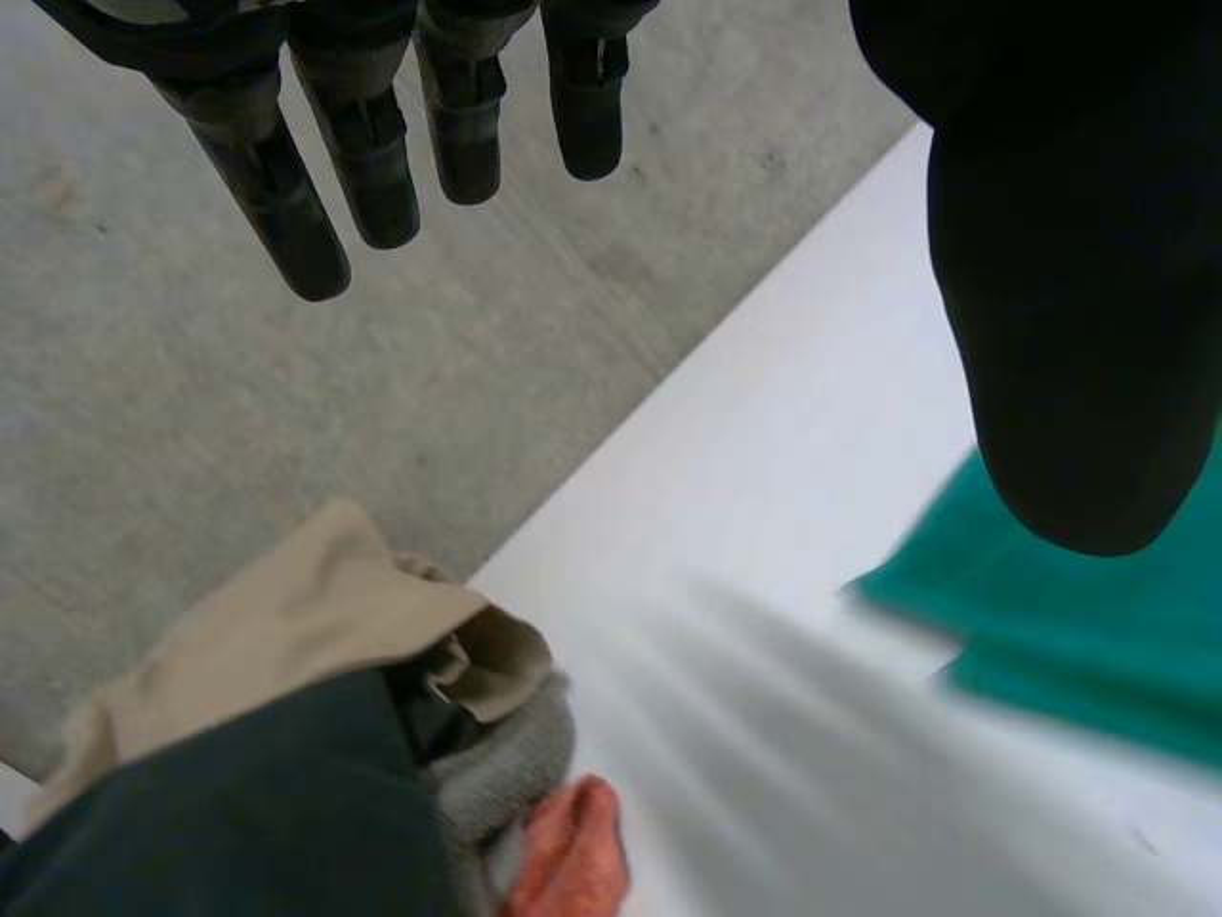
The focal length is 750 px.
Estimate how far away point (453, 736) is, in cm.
32.5
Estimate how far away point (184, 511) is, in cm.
56.3
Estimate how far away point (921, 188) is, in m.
0.591
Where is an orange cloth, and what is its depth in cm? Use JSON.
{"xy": [575, 870], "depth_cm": 26.8}
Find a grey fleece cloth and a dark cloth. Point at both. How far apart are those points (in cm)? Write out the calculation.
Grey fleece cloth: pixel (506, 772), depth ≈ 30.1 cm
Dark cloth: pixel (294, 810), depth ≈ 22.1 cm
Offset in the image plane ≈ 5.6 cm
Depth offset = 30.1 − 22.1 = 8.0 cm
Distance = √(offset in the image plane² + depth offset²) = √(5.6² + 8.0²) = 9.8 cm
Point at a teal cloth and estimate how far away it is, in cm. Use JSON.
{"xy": [1104, 644], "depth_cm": 21.8}
